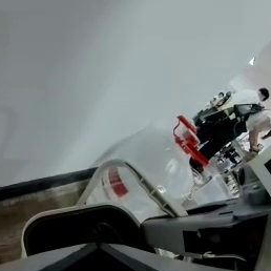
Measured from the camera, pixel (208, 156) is 242.8 centimetres away.
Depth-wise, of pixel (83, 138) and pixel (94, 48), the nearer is pixel (94, 48).
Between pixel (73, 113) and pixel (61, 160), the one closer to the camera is pixel (73, 113).
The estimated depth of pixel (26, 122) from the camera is 27.8 centimetres.
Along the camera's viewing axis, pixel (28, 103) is 25.1 centimetres out.
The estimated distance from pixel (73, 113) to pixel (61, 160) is 20.9 centimetres.
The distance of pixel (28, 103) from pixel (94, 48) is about 15.7 centimetres.
